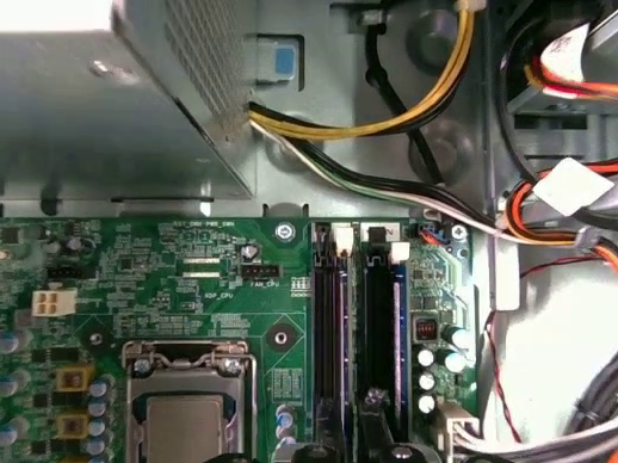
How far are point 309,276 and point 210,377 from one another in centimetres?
5.6

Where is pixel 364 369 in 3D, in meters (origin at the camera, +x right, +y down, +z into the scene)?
(0.021, 0.053, 0.180)

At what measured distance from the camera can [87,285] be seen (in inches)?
7.70

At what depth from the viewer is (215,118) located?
119mm

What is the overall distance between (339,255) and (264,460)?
0.089 meters

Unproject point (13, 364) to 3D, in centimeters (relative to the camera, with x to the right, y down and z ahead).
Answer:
(-12.0, 5.4, 19.3)

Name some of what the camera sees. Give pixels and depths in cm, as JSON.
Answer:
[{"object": "processor socket", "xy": [187, 421], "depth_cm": 18.6}]

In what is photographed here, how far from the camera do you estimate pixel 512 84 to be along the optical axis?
195 millimetres

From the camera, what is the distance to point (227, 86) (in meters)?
0.137

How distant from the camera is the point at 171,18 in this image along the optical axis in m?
0.080

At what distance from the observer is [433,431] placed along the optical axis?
17.8 centimetres

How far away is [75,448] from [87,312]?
5.4cm

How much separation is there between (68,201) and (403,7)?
172 millimetres

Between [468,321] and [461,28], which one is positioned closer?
[461,28]

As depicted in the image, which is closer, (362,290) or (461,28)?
(461,28)

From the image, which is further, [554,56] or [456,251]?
[456,251]

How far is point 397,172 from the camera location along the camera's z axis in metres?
0.210

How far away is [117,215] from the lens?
0.666 ft
